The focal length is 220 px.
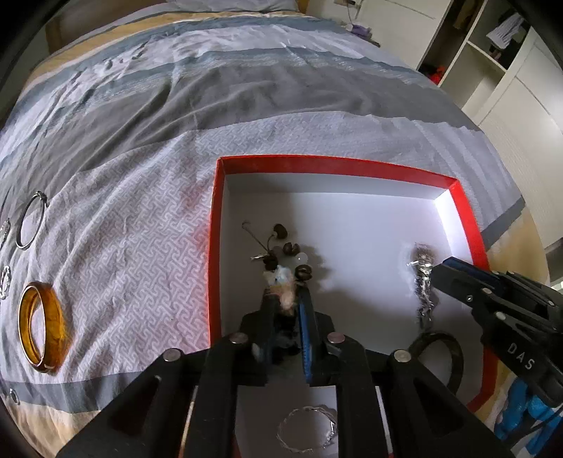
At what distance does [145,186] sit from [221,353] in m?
0.14

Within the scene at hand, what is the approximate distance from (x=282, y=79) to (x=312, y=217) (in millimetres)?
210

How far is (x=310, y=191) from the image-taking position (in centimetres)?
15.8

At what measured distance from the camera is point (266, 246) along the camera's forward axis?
0.452 ft

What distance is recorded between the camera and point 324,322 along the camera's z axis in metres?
0.09

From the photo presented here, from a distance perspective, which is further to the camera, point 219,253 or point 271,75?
point 271,75

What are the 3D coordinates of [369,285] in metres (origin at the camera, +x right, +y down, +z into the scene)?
(0.058, 0.031, 0.140)

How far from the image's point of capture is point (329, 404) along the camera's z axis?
10.8cm

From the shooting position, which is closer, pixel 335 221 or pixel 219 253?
pixel 219 253

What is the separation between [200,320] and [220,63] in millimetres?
345

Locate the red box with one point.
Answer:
(213,246)

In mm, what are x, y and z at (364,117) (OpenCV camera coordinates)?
(90, -142, 210)

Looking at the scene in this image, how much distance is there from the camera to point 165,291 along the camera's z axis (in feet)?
0.39

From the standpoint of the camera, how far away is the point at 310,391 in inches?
4.32

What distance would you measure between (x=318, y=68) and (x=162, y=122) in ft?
0.84

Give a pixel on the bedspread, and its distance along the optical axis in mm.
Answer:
[140,197], 138 mm

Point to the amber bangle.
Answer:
[38, 331]

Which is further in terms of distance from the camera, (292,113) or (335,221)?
(292,113)

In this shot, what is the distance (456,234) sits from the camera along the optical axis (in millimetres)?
159

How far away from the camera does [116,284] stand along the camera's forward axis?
0.363 ft
